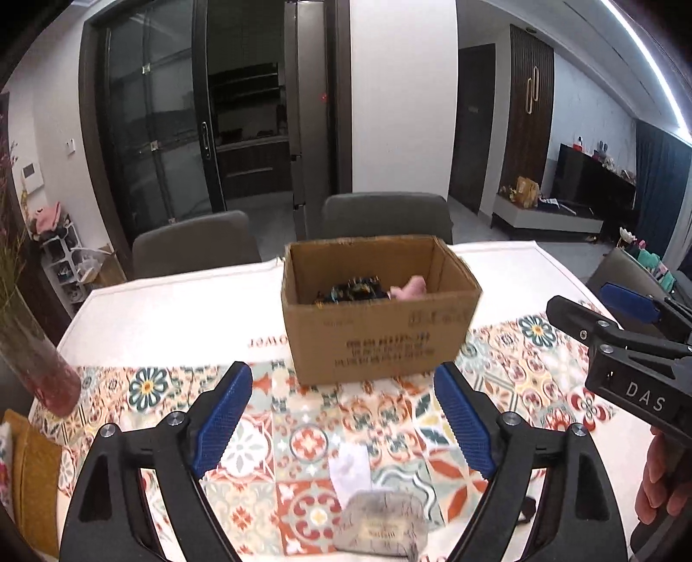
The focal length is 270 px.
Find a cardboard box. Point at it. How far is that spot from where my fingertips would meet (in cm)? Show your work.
Where the fingertips would meet: pixel (342, 363), depth ≈ 13.1 cm
Cardboard box: pixel (344, 342), depth ≈ 30.5 cm
Ahead = object depth - fingertip depth = 30.5 - 13.1 = 17.4 cm
Right of the fingertips ≈ 0.2 cm
Down from the fingertips ≈ 2.1 cm
Total distance = sqrt(ahead^2 + right^2 + down^2) = sqrt(17.4^2 + 0.2^2 + 2.1^2) = 17.5 cm
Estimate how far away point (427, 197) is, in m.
0.695
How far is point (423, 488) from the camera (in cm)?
24.3
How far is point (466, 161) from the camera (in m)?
2.839
